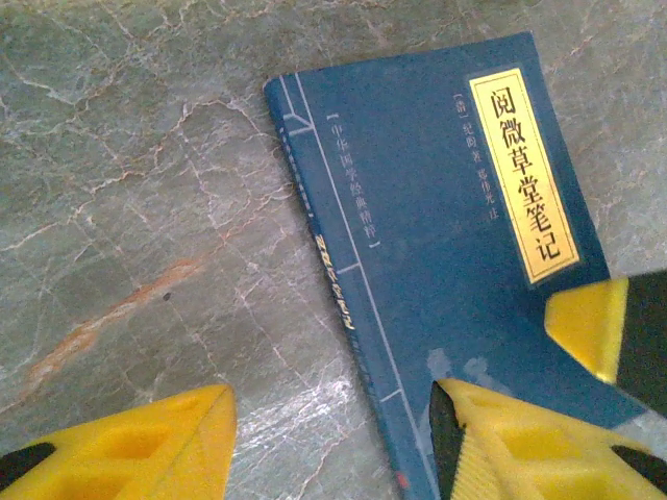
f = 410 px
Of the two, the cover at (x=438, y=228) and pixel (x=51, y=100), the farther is the cover at (x=438, y=228).
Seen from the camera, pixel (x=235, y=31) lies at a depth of 5.4 inches.
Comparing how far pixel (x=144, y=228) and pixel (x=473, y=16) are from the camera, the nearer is pixel (x=144, y=228).
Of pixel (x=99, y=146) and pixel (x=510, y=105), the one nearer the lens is pixel (x=99, y=146).
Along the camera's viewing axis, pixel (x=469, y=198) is 6.6 inches out.
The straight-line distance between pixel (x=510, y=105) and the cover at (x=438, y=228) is 2.8 inches.
